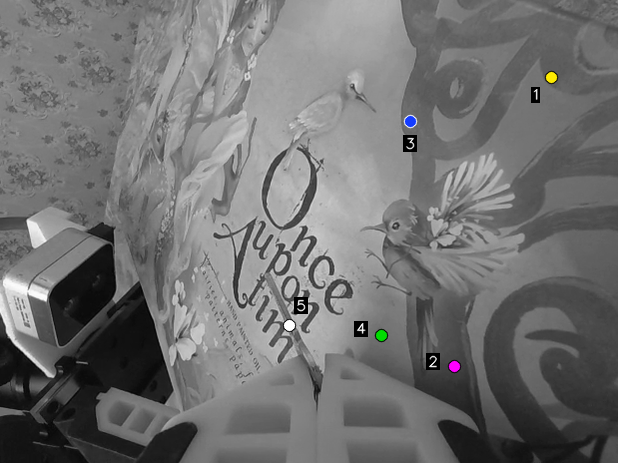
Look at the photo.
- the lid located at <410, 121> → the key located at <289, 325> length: 68 mm
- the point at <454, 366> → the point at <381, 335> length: 19 mm
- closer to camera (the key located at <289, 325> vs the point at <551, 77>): The point at <551, 77>
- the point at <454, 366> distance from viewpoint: 78 mm
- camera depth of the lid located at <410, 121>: 92 mm
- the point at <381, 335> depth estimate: 93 mm
